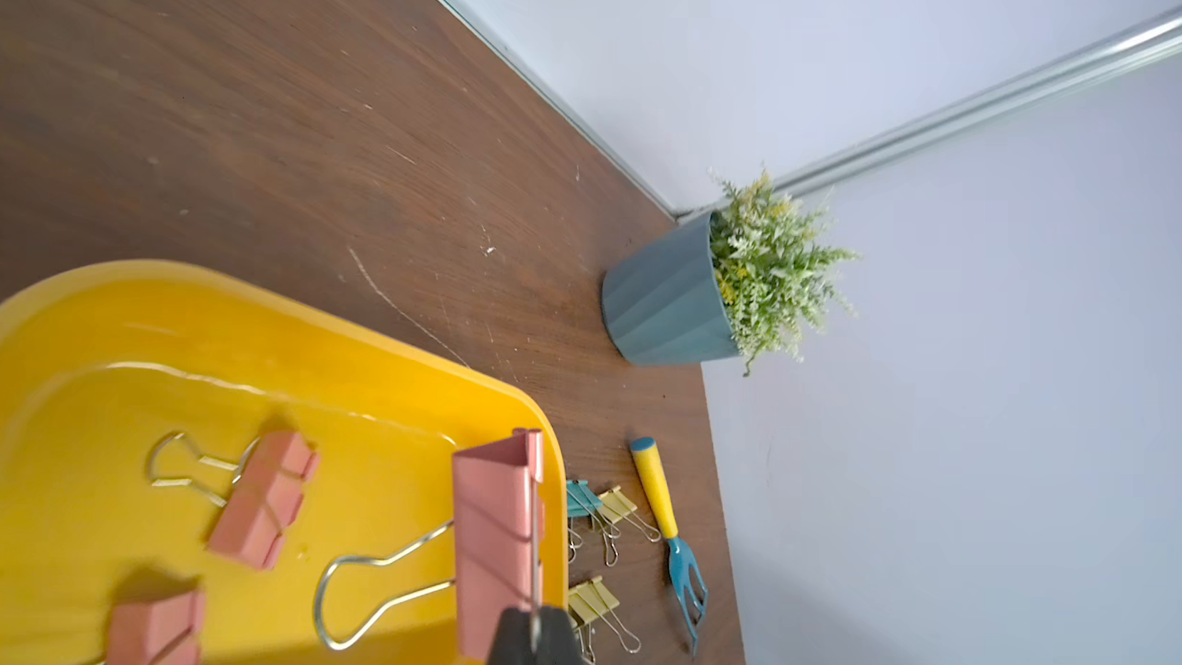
### how wide is the pink clip at pixel <259, 512>, more than 1 centimeter?
(A) No (B) Yes
(B)

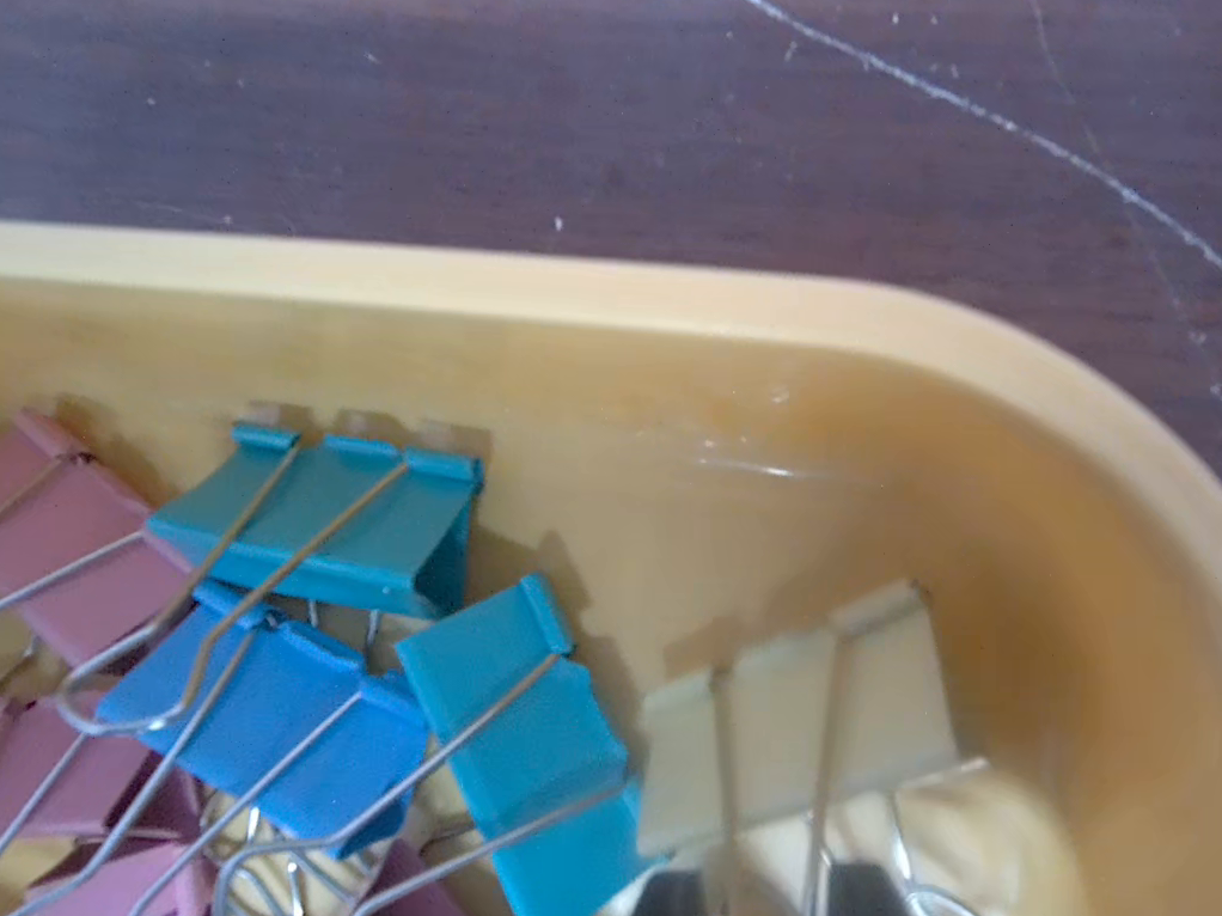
### how wide is the teal binder clip at pixel <362, 515>, more than 5.3 centimeters?
(A) Yes (B) No
(B)

